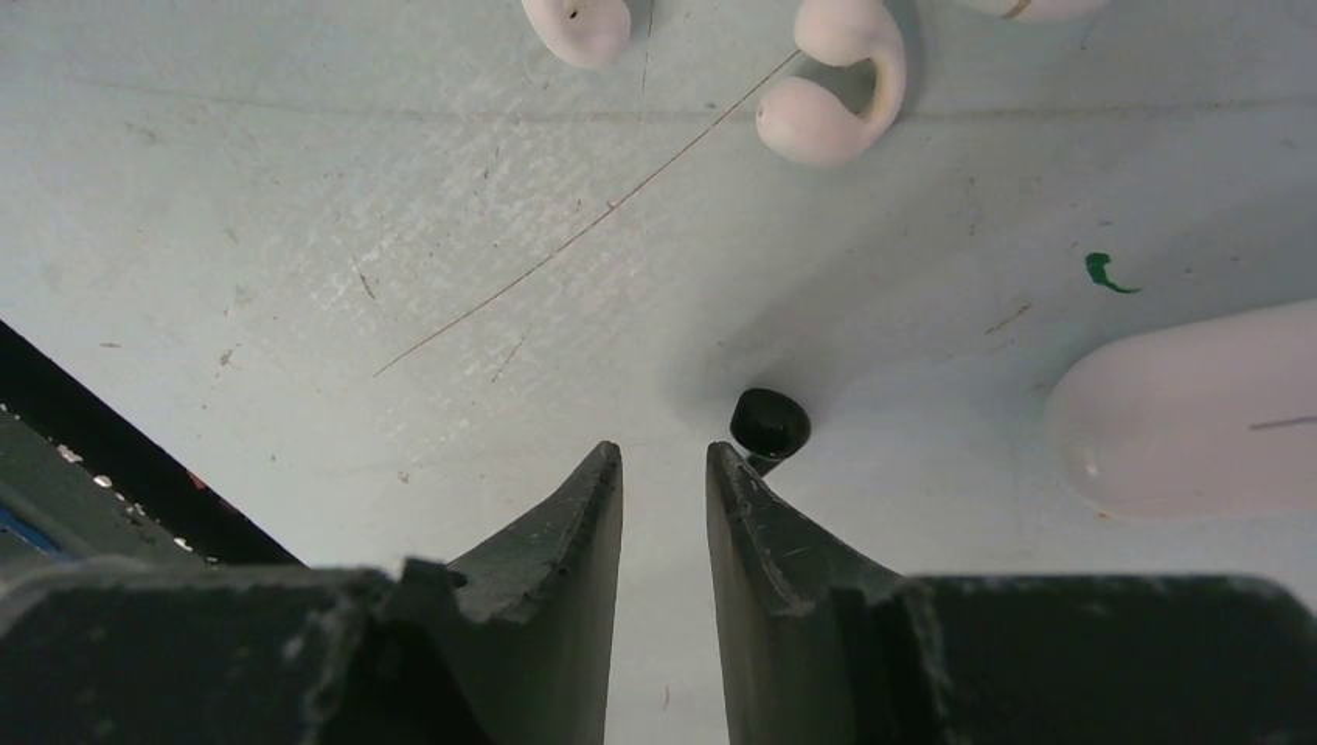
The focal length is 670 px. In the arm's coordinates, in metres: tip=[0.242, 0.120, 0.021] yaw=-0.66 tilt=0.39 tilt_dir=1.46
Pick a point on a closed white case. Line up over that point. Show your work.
Closed white case: at (1195, 412)
Going straight down, the gripper lands at: (676, 409)
Error right in the image ≈ 0.096 m
Error up in the image ≈ 0.026 m
Image right, in the arm's axes = (cos(yaw), sin(yaw)) = (cos(-0.66), sin(-0.66)) = (0.790, -0.613)
Image up, in the arm's axes = (-sin(yaw), cos(yaw)) = (0.613, 0.790)
Move = error right × image right + error up × image up = 0.096 × (0.790, -0.613) + 0.026 × (0.613, 0.790) = (0.092, -0.038) m
New position = tip + move = (0.242, 0.120) + (0.092, -0.038) = (0.334, 0.082) m
Distance to move = √(0.092² + (-0.038)²) = 0.100 m
Lined up to begin with (within 0.02 m)? 0.100 ≥ 0.02, so no
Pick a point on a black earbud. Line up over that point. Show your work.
Black earbud: at (769, 421)
Going straight down, the gripper lands at: (676, 409)
Error right in the image ≈ 0.023 m
Error up in the image ≈ 0.004 m
Image right, in the arm's axes = (cos(yaw), sin(yaw)) = (cos(-0.66), sin(-0.66)) = (0.790, -0.613)
Image up, in the arm's axes = (-sin(yaw), cos(yaw)) = (0.613, 0.790)
Move = error right × image right + error up × image up = 0.023 × (0.790, -0.613) + 0.004 × (0.613, 0.790) = (0.021, -0.011) m
New position = tip + move = (0.242, 0.120) + (0.021, -0.011) = (0.263, 0.109) m
Distance to move = √(0.021² + (-0.011)²) = 0.024 m
Lined up to begin with (within 0.02 m)? 0.024 ≥ 0.02, so no
